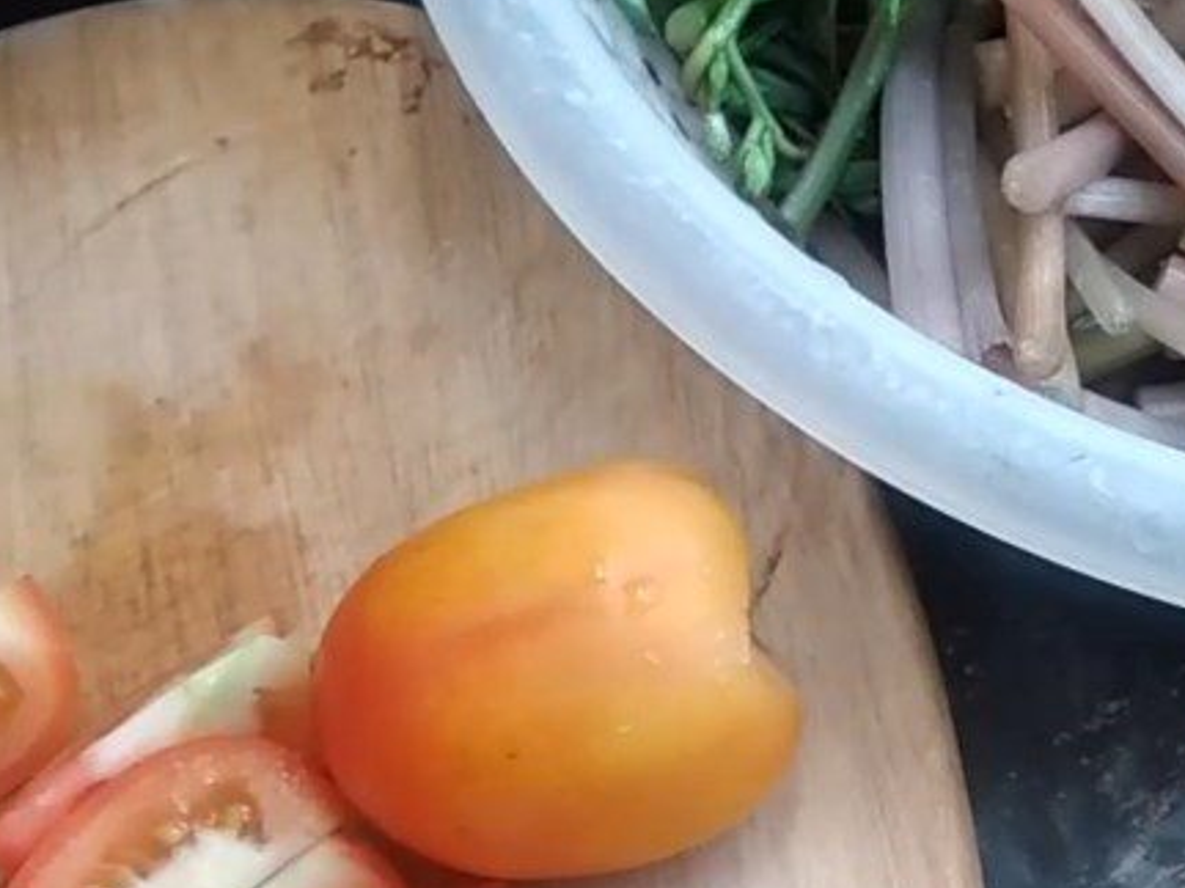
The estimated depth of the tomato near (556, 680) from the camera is 509 mm.
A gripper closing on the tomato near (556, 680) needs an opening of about 52 mm.
